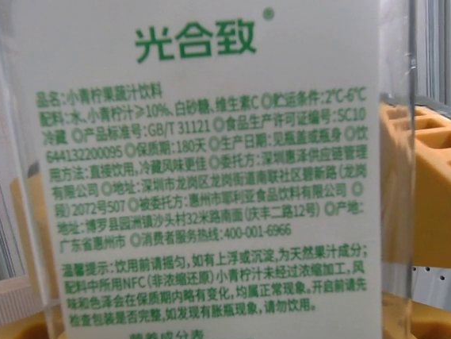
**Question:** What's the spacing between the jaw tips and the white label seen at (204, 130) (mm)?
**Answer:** About 64 millimeters.

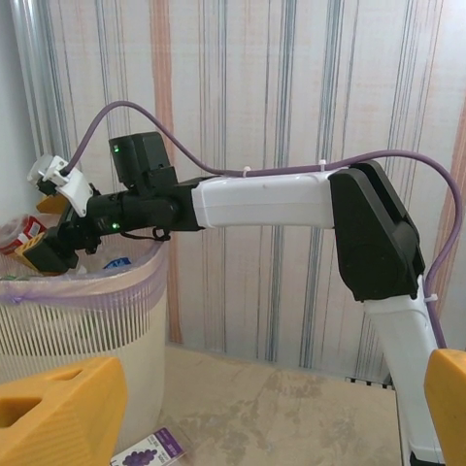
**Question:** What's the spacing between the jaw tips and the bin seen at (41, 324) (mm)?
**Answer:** About 436 millimeters.

